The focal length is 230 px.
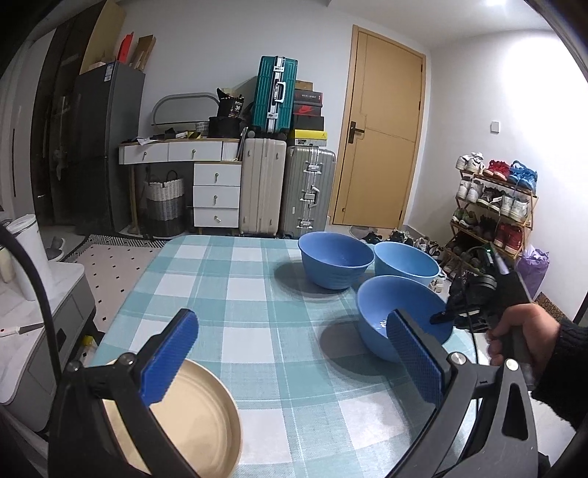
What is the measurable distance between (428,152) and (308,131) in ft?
4.77

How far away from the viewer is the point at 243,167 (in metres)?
1.46

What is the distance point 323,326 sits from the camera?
371mm

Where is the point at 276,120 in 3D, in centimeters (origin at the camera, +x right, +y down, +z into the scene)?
(-10.8, -85.7, 140.0)

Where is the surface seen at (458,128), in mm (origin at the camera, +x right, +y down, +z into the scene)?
(1575, -1089, 1492)

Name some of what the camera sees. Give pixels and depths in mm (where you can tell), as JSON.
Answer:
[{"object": "checked tablecloth", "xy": [257, 331], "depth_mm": 343}, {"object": "door", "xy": [382, 140], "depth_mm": 1990}, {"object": "shoe rack", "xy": [496, 206]}, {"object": "cream plate", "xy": [199, 419], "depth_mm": 181}]

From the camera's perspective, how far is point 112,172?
1.28 m

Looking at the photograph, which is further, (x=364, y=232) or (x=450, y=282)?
(x=364, y=232)

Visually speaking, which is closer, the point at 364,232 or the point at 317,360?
the point at 317,360

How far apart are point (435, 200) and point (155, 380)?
97.60 inches

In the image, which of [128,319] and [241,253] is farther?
[241,253]

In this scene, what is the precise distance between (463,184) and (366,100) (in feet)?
3.96

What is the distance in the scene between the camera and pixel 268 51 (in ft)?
4.80

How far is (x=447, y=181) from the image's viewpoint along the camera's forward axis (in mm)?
1759

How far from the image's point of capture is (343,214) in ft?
7.48

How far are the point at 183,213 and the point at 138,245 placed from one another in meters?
0.45

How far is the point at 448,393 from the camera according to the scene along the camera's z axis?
0.05 metres

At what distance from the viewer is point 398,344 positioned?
0.09 metres
